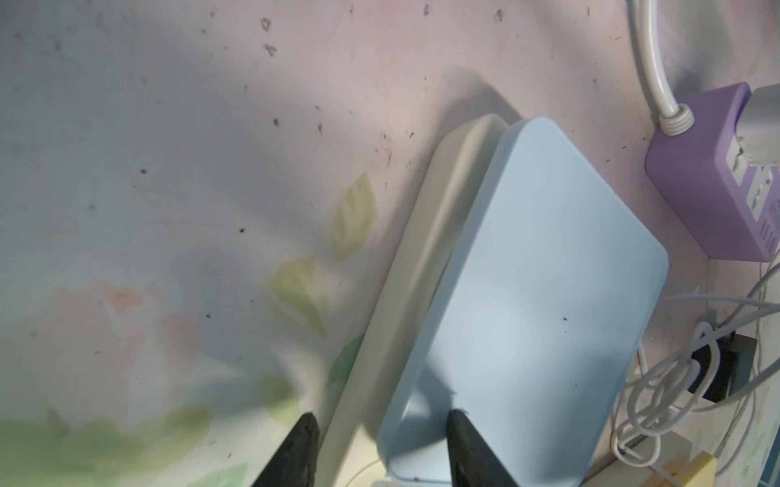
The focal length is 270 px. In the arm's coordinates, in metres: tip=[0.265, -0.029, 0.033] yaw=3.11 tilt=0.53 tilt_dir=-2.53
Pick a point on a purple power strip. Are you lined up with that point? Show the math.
Purple power strip: at (681, 159)
Where the gripper would land: (381, 415)
Gap right in the picture ~ 0.200 m
Gap up in the picture ~ 0.094 m
Picture right, in the arm's axes = (cos(yaw), sin(yaw)) = (cos(3.11), sin(3.11)) = (-1.000, 0.032)
Picture up, in the arm's axes = (-sin(yaw), cos(yaw)) = (-0.032, -1.000)
Move = gap right * picture right + gap up * picture up = 0.200 * (-1.000, 0.032) + 0.094 * (-0.032, -1.000) = (-0.203, -0.088) m
Target = tip + move = (0.265, -0.029) + (-0.203, -0.088) = (0.062, -0.117) m
Length of the move = sqrt((-0.203)**2 + (-0.088)**2) = 0.221 m
Lined up (within 0.02 m)? 0.221 >= 0.02, so no
